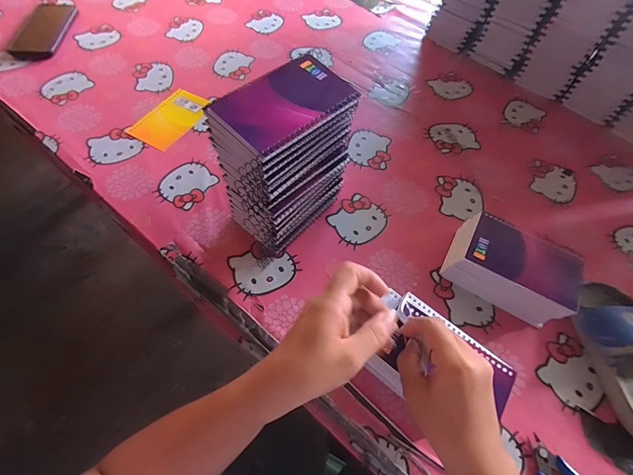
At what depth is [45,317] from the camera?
47.21 inches

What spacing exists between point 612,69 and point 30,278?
172.1 centimetres

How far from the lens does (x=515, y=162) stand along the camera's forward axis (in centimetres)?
56.4

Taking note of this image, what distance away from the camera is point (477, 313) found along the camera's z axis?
42.6cm

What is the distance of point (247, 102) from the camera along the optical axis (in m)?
0.335

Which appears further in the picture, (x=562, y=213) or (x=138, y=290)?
(x=138, y=290)

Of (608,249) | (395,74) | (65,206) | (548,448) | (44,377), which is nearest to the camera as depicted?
(548,448)

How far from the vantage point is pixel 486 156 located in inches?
22.31

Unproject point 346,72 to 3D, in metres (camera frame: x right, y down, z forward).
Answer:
(0.058, -0.322, 0.649)

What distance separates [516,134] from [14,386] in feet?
5.197

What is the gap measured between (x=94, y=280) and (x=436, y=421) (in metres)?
1.397

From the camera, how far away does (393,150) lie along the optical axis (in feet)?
1.829

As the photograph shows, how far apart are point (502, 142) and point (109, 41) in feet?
2.536

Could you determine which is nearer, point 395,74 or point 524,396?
point 524,396

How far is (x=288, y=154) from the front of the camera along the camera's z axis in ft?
1.046

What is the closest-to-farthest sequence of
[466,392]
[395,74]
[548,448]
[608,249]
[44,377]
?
[466,392]
[548,448]
[608,249]
[395,74]
[44,377]

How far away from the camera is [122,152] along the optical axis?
0.524 m

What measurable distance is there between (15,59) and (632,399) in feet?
3.494

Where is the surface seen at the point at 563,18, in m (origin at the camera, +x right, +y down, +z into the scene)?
(0.412, -0.366, 0.557)

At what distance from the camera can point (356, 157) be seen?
544 millimetres

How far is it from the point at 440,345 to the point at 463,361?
0.020 meters

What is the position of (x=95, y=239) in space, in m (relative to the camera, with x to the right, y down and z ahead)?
(-0.947, 0.008, 1.430)

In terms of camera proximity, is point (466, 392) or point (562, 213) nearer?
point (466, 392)
